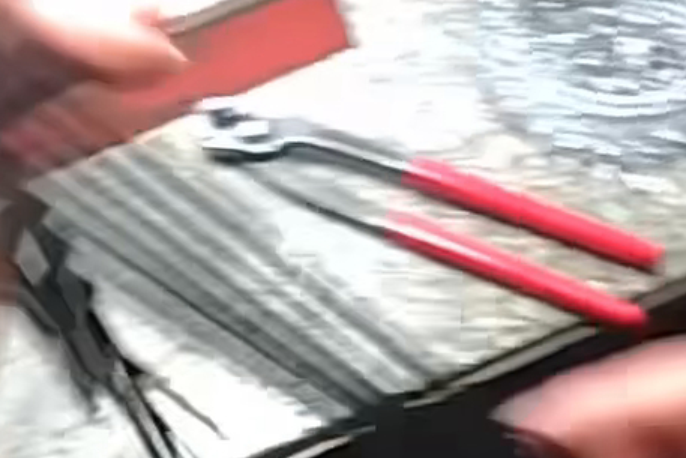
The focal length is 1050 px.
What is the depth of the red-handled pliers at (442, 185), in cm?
44.1
